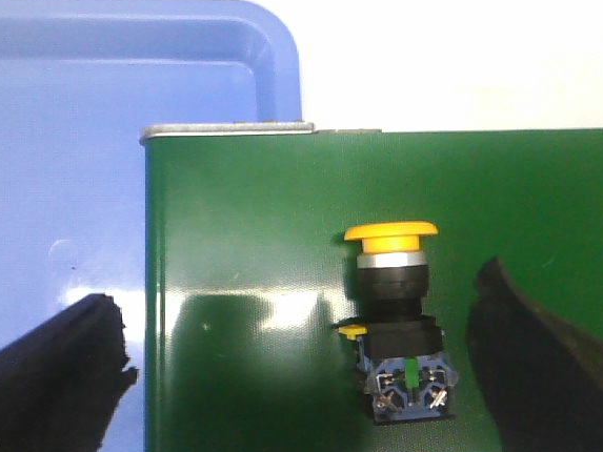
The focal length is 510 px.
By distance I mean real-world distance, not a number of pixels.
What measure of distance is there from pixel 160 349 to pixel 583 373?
178 mm

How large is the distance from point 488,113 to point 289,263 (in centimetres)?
18.2

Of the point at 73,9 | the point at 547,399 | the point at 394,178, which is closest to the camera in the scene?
the point at 547,399

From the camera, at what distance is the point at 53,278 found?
278mm

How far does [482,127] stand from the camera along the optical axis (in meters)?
0.33

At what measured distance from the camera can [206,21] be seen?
28.4 centimetres

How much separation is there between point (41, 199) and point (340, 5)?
0.709 feet

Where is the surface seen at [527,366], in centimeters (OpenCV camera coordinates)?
(3.7, 2.3, 8.7)

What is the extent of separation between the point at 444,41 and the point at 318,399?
0.793 ft

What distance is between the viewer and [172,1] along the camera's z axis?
11.15 inches

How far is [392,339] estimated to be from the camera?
7.96 inches

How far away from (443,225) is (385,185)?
0.03 meters

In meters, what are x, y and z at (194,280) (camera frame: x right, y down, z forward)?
(-0.047, 0.023, 0.225)

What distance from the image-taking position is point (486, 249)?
0.24 metres

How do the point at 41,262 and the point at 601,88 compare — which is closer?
the point at 41,262

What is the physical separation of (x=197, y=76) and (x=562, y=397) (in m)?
0.28

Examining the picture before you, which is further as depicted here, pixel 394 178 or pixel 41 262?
pixel 41 262

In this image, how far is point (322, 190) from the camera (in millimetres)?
238

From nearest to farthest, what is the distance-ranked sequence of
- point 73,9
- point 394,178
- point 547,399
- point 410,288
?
point 547,399 → point 410,288 → point 394,178 → point 73,9

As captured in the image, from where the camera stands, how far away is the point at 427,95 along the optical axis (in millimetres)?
326

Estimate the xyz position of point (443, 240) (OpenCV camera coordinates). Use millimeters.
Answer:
(66, 7, 241)

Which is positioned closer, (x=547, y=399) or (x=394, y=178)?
(x=547, y=399)

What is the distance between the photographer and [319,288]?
0.23m
